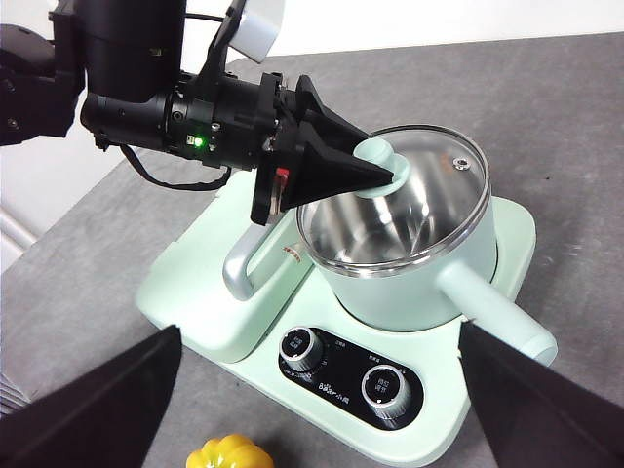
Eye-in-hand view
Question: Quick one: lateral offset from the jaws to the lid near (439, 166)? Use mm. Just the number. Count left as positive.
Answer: -95

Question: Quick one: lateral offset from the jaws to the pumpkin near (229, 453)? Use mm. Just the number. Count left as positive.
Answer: 73

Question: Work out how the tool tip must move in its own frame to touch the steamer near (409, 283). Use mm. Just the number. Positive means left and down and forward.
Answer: -63, 74, 173

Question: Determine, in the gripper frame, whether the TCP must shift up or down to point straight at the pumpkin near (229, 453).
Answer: down

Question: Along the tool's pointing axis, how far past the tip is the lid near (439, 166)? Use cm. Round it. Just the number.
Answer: 24

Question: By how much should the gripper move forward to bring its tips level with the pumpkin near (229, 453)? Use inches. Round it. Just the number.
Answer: 6

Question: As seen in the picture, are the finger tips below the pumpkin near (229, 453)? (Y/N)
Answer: N

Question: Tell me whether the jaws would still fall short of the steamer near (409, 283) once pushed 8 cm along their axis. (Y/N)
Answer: Y

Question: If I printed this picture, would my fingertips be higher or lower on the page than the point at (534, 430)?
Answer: higher

